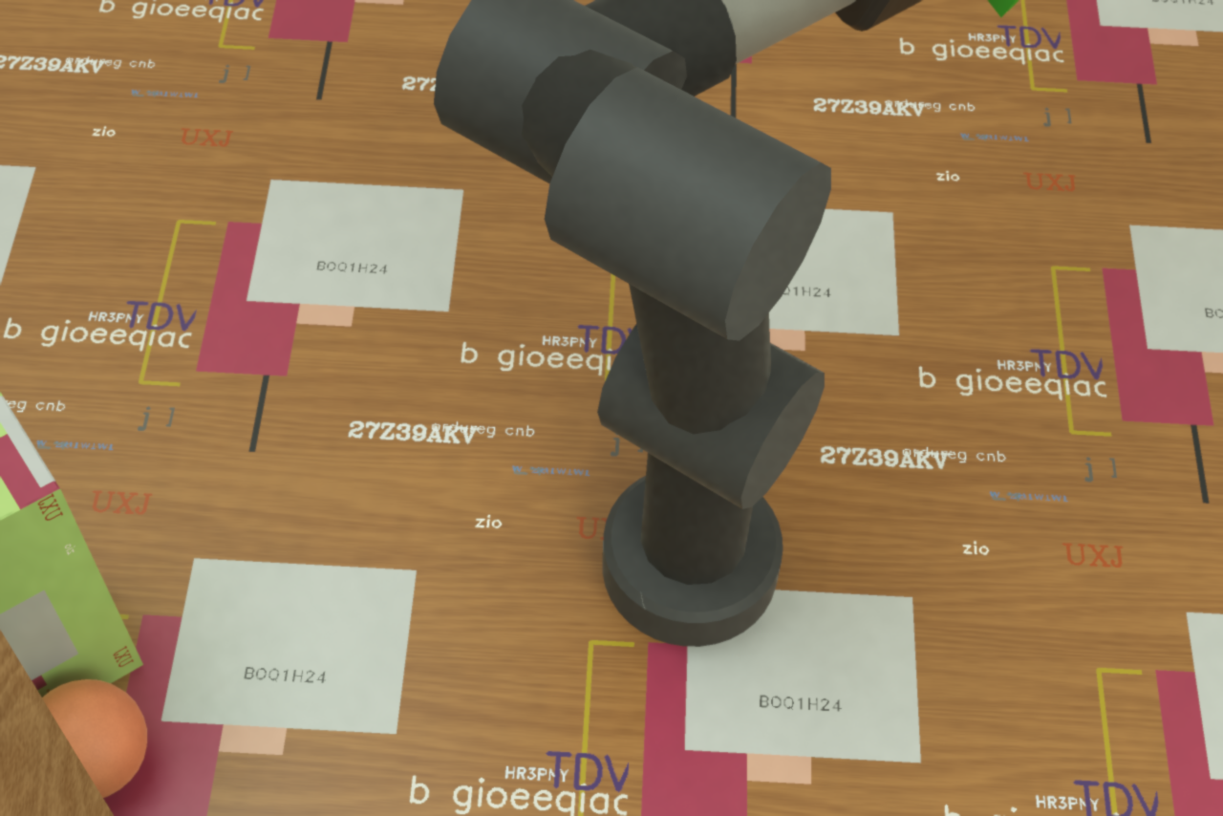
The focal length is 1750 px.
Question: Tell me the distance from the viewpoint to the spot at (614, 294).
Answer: The depth is 1011 millimeters.

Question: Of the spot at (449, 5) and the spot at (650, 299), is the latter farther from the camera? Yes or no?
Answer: No

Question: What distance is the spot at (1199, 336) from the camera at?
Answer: Roughly 1005 millimeters from the viewpoint.

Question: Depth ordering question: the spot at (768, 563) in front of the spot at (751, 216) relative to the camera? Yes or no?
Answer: No

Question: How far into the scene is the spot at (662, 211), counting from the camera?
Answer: Depth: 585 millimeters.

